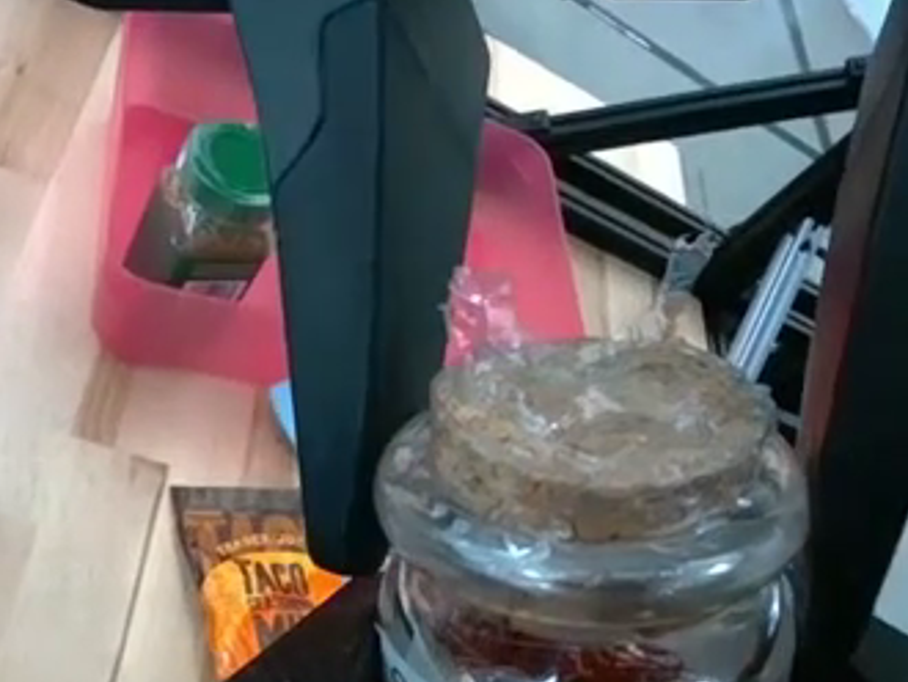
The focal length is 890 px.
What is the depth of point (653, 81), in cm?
253.5
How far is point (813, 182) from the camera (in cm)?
62.5
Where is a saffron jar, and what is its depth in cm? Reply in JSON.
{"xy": [590, 639], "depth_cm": 6.9}
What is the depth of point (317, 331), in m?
0.08
